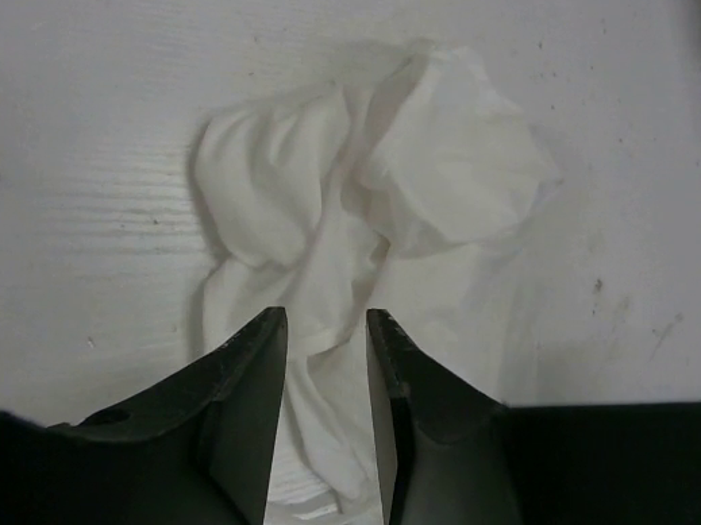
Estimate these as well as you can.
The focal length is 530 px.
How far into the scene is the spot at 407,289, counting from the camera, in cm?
I'd say 23.5 cm.
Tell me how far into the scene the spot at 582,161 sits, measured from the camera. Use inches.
Depth: 13.7 in.
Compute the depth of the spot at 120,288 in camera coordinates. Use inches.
It's roughly 7.7 in from the lens.
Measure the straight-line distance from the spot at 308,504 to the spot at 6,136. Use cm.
Looks like 18.8 cm.
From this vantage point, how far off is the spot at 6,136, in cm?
18.1 cm, roughly.
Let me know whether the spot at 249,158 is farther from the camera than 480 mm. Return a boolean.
false
